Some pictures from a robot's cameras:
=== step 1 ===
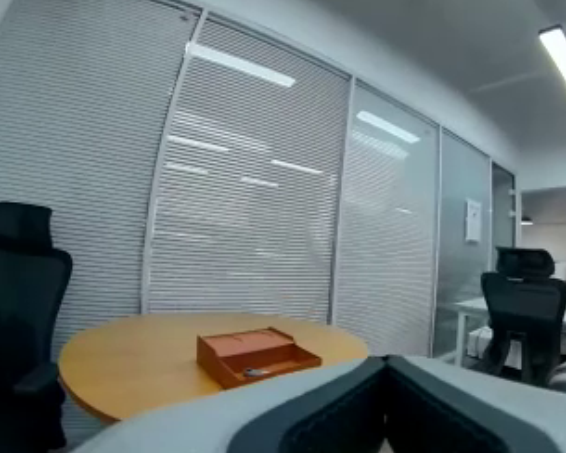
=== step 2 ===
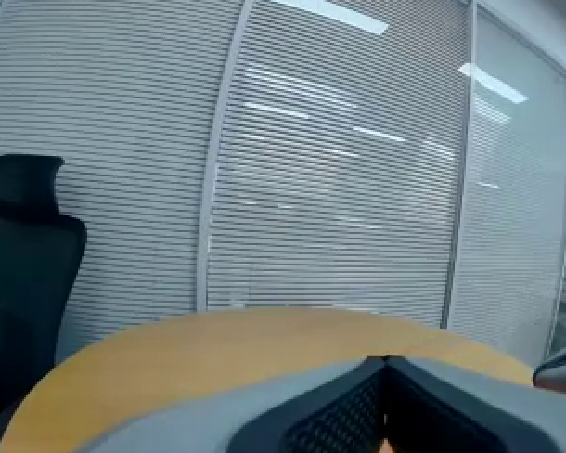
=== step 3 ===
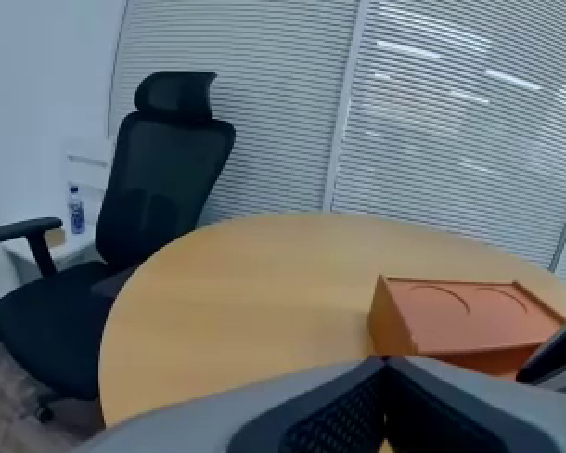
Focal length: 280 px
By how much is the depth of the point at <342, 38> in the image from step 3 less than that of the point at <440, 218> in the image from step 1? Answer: 135 cm
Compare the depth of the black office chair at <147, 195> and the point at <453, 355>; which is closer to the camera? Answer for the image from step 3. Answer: The point at <453, 355>
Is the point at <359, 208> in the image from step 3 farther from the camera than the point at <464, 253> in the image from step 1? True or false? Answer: False
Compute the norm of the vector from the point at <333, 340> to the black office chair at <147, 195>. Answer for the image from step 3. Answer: Approx. 86 cm
